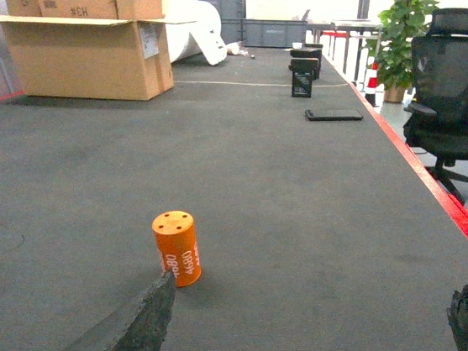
true width of the orange cap seen at column 176, row 247 (m) ... 0.040
true length of the orange cap seen at column 176, row 247 (m) ... 0.091
